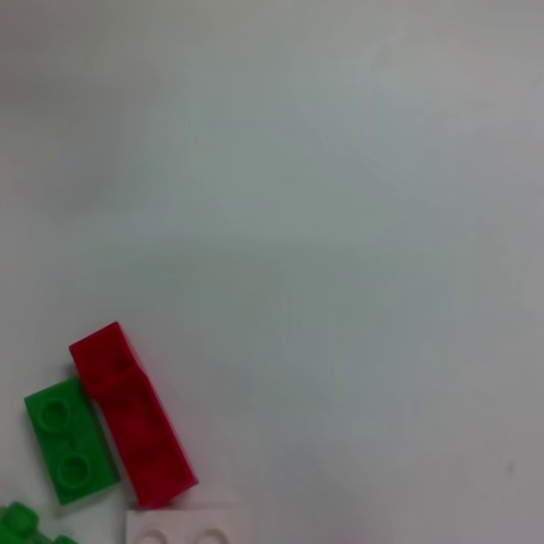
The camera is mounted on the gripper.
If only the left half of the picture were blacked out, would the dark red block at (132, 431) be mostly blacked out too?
yes
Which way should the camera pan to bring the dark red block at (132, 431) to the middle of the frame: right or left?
left
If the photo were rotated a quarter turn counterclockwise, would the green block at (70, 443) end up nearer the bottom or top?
bottom
